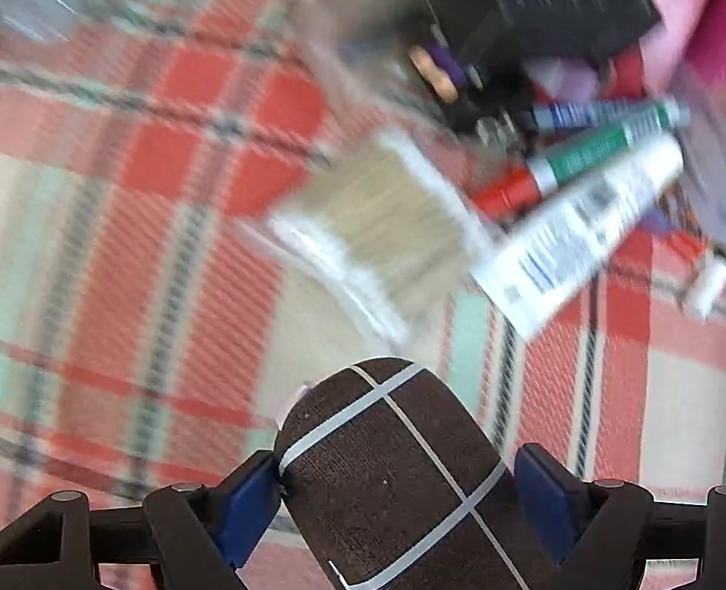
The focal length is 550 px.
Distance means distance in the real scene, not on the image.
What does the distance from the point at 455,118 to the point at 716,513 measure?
23.0 centimetres

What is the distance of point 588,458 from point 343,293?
6.04 inches

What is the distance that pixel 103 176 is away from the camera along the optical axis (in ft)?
0.738

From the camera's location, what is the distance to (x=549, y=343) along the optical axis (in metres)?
0.268

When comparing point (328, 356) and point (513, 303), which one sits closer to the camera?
point (328, 356)

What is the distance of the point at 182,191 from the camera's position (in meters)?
0.234

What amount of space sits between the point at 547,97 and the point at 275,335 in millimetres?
184

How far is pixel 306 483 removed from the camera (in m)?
0.130

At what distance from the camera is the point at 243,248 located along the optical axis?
0.236 metres

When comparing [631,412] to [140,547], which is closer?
[140,547]

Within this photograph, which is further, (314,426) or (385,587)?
(314,426)

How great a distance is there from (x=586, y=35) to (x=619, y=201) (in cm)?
9.0

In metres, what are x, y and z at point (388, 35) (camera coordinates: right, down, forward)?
(0.011, -0.124, 0.242)

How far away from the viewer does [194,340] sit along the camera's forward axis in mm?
220

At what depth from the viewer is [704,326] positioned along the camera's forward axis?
30.2 centimetres

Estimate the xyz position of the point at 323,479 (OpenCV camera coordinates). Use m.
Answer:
(-0.010, 0.045, 0.129)

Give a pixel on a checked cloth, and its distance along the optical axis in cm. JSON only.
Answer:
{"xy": [93, 243], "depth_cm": 21.7}

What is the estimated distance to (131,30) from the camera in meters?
0.245
